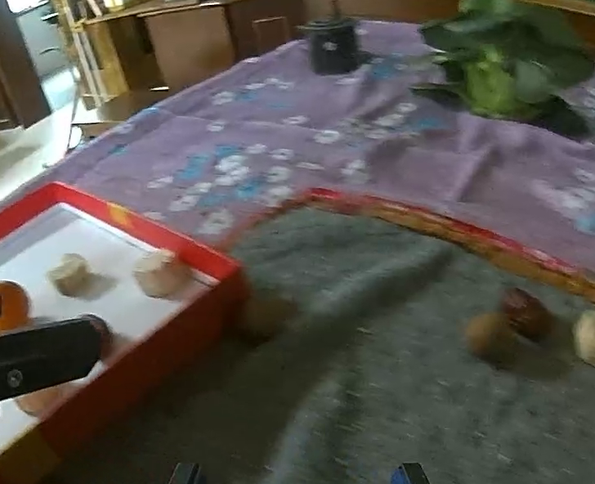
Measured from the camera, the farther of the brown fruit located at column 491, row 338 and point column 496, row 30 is point column 496, row 30.
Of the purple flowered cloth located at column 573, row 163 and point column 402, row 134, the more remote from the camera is point column 402, row 134.
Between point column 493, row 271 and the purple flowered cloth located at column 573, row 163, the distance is 16.4 cm.
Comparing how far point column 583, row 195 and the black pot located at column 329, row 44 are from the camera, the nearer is point column 583, row 195.
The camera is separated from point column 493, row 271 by 25.5 cm.
